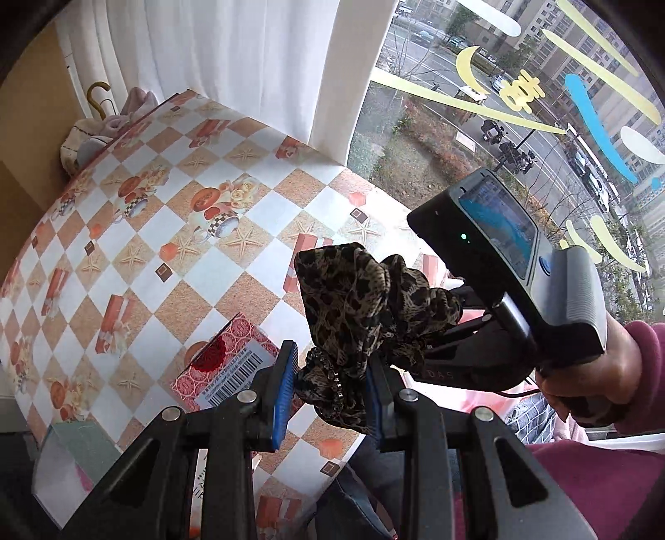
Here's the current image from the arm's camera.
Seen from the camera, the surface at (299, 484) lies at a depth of 0.247 metres.
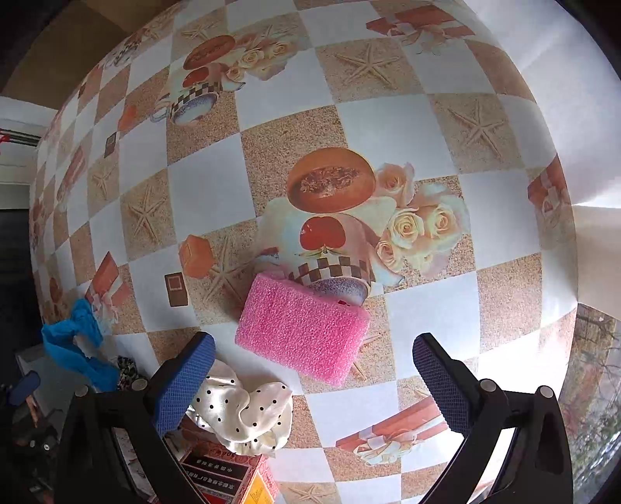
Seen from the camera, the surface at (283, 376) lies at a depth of 0.156 metres.
